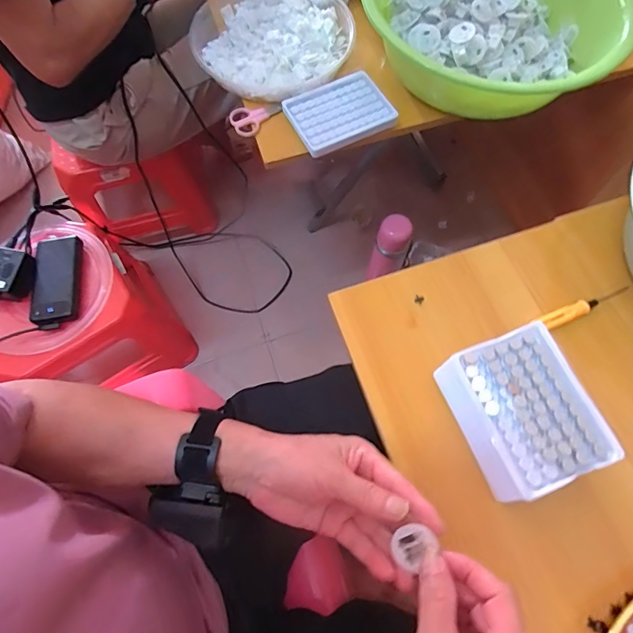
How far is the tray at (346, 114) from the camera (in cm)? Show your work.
Opposite edges: (295, 132), (383, 93)
True span ≈ 12.8 cm
Span in the image = √((383 − 295)² + (132 − 93)²) = 96 px
Focal length ≈ 430 px
Distance from the camera = focal length × true span / span in the image = 430 × 12.8 / 96 = 57.3 cm
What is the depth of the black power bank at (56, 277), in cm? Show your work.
Opposite edges: (58, 238), (53, 329)
True span ≈ 15.6 cm
Span in the image = √((58 − 53)² + (329 − 238)²) = 91 px
Distance from the camera = focal length × true span / span in the image = 430 × 15.6 / 91 = 73.7 cm
